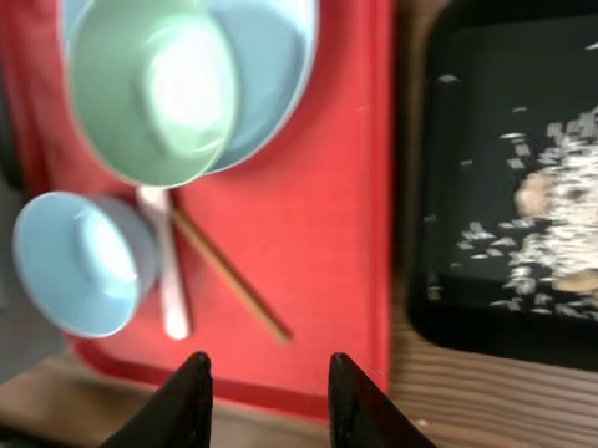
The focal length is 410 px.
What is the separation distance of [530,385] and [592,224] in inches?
4.48

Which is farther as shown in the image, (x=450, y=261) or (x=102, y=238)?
(x=102, y=238)

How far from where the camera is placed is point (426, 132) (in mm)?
244

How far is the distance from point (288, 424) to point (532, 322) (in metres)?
0.205

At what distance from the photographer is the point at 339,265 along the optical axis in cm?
28.5

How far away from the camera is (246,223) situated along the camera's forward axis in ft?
0.973

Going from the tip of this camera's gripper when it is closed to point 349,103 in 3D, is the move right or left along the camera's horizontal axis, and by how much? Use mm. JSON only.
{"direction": "right", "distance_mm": 38}

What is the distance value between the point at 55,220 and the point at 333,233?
226 mm

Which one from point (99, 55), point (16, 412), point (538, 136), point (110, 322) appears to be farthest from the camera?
point (16, 412)

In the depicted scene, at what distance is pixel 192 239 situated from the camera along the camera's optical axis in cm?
30.7

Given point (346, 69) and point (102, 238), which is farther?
point (102, 238)

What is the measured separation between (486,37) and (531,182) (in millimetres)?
84

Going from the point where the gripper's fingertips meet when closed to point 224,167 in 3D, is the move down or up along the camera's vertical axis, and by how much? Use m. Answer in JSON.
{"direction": "up", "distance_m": 0.072}

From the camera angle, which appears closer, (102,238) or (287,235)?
(287,235)

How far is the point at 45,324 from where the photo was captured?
0.367 m

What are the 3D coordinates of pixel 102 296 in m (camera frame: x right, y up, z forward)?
(-0.173, -0.064, 0.344)

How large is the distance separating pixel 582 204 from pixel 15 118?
40.7 centimetres

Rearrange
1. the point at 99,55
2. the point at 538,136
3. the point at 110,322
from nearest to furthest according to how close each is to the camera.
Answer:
the point at 538,136
the point at 99,55
the point at 110,322

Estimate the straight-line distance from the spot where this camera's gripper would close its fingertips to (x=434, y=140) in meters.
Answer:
0.194

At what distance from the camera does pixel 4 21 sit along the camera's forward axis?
29.6 centimetres

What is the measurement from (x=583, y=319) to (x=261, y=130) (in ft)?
0.738

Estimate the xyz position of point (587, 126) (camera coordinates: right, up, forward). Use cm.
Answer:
(15.1, 5.2, 22.3)

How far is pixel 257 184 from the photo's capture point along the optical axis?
28.6 cm

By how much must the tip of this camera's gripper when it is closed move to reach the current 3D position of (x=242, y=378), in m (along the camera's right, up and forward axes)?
(-0.041, -0.097, 0.245)

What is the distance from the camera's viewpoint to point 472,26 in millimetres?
221

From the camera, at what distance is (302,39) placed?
238 mm

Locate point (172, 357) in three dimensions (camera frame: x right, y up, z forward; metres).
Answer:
(-0.114, -0.120, 0.355)
